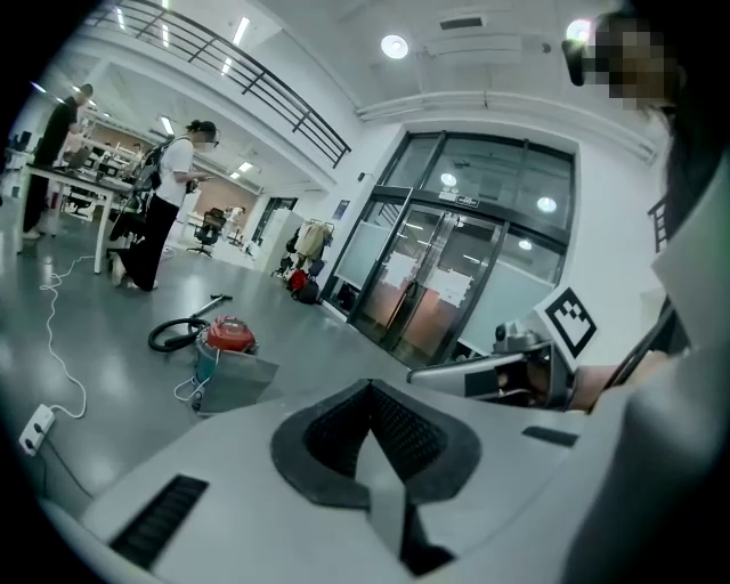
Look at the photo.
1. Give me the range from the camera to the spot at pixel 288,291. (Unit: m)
3.26
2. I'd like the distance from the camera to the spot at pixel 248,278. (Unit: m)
2.72
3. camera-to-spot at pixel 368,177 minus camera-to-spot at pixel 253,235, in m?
-3.30
